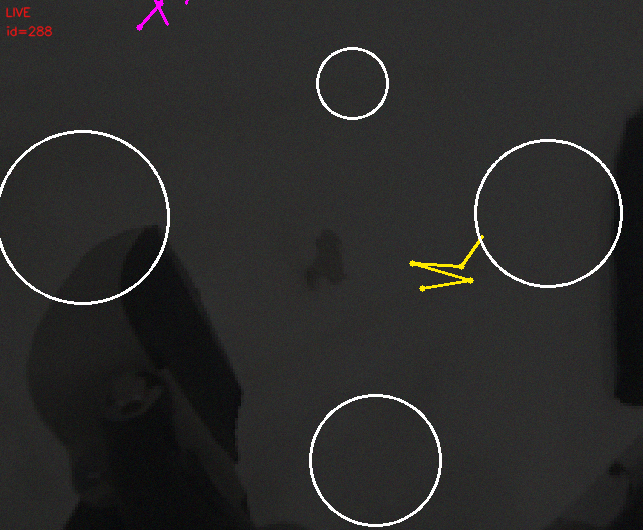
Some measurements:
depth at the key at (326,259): 26 cm
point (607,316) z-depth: 41 cm
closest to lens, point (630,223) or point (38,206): point (38,206)
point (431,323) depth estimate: 32 cm
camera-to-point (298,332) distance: 28 cm
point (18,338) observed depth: 22 cm
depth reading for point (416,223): 30 cm
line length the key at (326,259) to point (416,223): 7 cm
